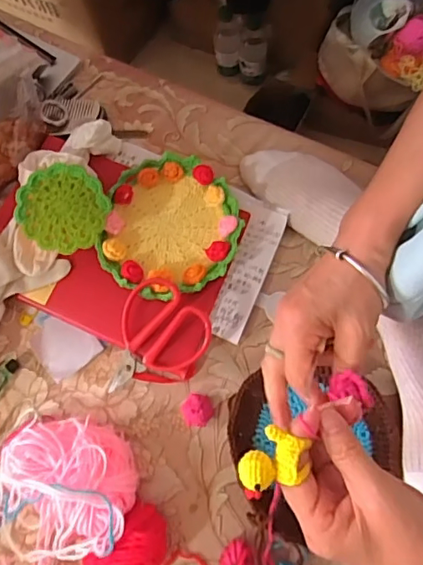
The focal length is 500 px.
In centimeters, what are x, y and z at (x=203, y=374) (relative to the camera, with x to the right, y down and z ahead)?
(-0.9, 8.1, 50.4)

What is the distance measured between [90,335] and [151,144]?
228 millimetres

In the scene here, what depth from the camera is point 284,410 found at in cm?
39.5

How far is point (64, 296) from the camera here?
50.2 cm

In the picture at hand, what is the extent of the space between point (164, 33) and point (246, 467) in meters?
1.154

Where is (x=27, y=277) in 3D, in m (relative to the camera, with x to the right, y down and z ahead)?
(-0.183, -0.009, 0.498)

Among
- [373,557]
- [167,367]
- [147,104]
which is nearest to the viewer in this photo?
[373,557]

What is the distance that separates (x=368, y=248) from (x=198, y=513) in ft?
0.895

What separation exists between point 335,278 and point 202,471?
0.226 m

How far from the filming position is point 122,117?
23.01 inches

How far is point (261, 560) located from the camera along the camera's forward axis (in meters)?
0.440

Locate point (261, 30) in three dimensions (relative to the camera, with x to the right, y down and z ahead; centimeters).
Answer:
(11.2, -56.4, 102.7)

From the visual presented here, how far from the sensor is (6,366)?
49.2cm

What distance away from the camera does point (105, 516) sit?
425 millimetres

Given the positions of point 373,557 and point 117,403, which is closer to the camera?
point 373,557

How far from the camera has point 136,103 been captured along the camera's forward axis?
595 mm

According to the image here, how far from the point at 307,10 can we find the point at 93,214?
0.754 m

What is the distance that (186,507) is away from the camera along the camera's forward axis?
0.476 meters

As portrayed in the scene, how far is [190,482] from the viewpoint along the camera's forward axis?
1.565 feet

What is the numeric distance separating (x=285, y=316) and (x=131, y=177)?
0.248m

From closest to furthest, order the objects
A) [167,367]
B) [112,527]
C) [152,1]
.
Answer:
1. [112,527]
2. [167,367]
3. [152,1]

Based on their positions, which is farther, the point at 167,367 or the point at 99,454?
the point at 167,367
